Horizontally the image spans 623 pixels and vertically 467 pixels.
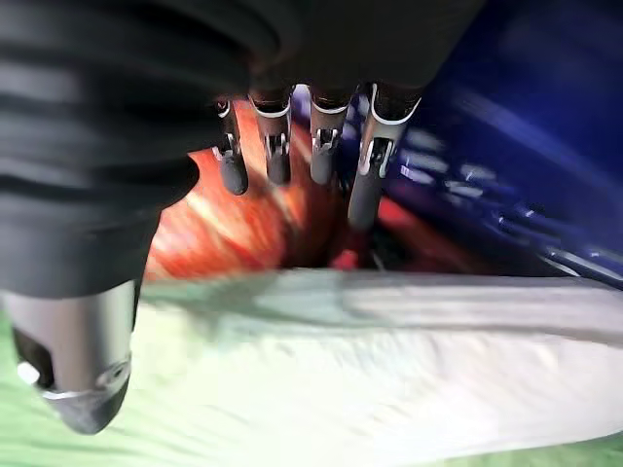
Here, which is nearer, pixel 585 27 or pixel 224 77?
pixel 224 77

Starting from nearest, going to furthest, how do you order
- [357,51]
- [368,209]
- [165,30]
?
[165,30]
[357,51]
[368,209]

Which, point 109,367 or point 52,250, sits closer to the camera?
point 52,250

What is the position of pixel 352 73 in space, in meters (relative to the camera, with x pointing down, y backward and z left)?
(-0.041, -0.073, -0.014)

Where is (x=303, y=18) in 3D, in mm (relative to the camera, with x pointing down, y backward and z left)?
(-38, -51, -1)

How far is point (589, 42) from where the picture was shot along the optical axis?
0.318 ft

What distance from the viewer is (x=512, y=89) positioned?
0.118m

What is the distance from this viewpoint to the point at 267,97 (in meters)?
0.125

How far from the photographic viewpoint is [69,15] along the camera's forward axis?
0.115 ft

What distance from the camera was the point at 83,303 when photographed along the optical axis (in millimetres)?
61

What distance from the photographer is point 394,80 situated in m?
0.077

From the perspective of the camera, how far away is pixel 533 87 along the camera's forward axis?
0.114m

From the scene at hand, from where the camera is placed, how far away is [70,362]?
0.067 m

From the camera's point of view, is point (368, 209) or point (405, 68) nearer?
point (405, 68)

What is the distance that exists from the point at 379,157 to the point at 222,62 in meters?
0.087

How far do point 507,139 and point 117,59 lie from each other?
0.149 metres

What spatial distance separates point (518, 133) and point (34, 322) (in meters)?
0.170

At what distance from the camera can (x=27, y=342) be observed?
0.205 ft

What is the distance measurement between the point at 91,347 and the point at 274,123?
0.112 meters

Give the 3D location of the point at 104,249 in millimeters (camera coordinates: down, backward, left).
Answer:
(0, -58, 35)

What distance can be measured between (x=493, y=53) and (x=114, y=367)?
15.7 cm

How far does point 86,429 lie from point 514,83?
18.0cm

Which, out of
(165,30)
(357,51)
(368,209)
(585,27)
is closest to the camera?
(165,30)
